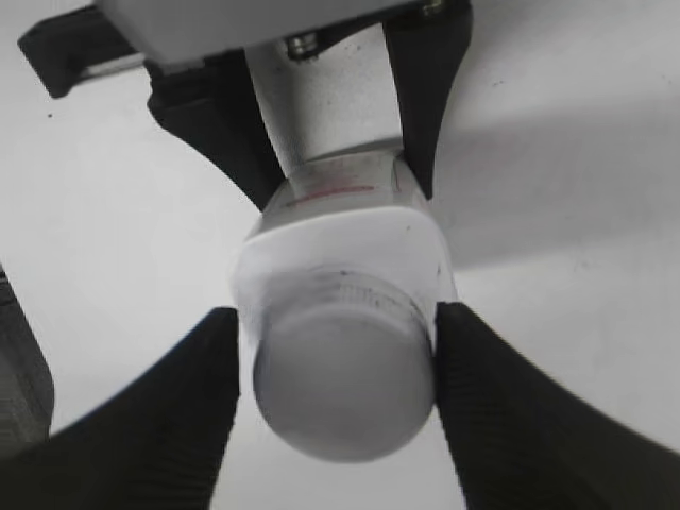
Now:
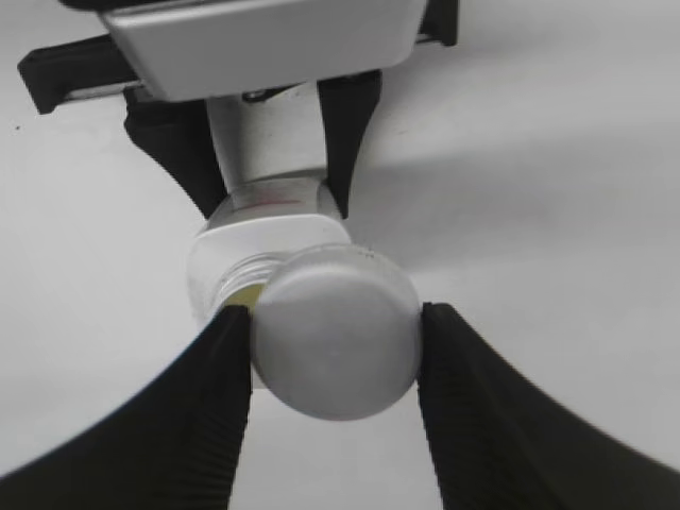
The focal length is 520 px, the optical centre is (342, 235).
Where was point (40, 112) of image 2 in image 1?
[53, 95]
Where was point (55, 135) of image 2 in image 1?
[90, 121]
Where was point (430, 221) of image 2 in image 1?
[538, 194]
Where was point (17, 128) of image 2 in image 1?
[49, 115]
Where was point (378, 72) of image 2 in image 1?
[468, 4]
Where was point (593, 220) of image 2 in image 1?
out of view
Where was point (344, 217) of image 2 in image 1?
[429, 198]
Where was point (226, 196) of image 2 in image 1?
[283, 180]
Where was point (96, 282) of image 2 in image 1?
[150, 283]
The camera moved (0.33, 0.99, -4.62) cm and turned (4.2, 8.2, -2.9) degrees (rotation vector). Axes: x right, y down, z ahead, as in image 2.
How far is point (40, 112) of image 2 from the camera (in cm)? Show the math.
Match in image 1: (53, 95)
Lens distortion: small
Without the rotation = (53, 95) rotated by (-4.2, -8.2, 2.9) degrees = (-39, 106)
Disparity in x = -39 - 40 = -79 px
Pixels from centre = -39 - 342 = -381 px
Depth = (focal length * move right - pixels from centre * move ahead) / disparity = (520 * 0.33 - (-381) * (-4.62)) / (-79) = (171.6 - 1760.22) / (-79) = -1588.62 / (-79) = 20.1 cm
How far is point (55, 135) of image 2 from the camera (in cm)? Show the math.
Match in image 1: (90, 121)
Lens distortion: small
Without the rotation = (90, 121) rotated by (-4.2, -8.2, 2.9) degrees = (1, 137)
Disparity in x = 1 - 55 = -54 px
Pixels from centre = 1 - 342 = -341 px
Depth = (focal length * move right - pixels from centre * move ahead) / disparity = (520 * 0.33 - (-341) * (-4.62)) / (-54) = (171.6 - 1575.42) / (-54) = -1403.82 / (-54) = 26.0 cm
